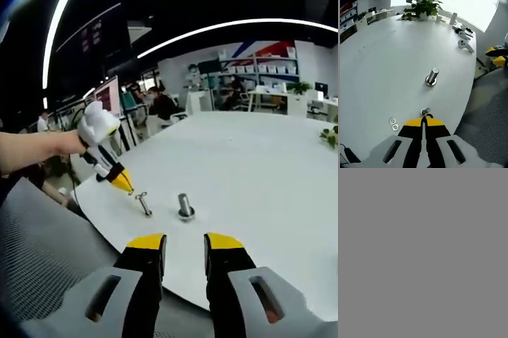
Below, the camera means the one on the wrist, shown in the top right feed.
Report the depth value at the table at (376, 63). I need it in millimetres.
about 249 millimeters

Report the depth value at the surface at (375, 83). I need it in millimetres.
about 211 millimeters

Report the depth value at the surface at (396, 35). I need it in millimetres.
about 366 millimeters

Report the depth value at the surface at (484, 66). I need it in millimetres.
about 1690 millimeters

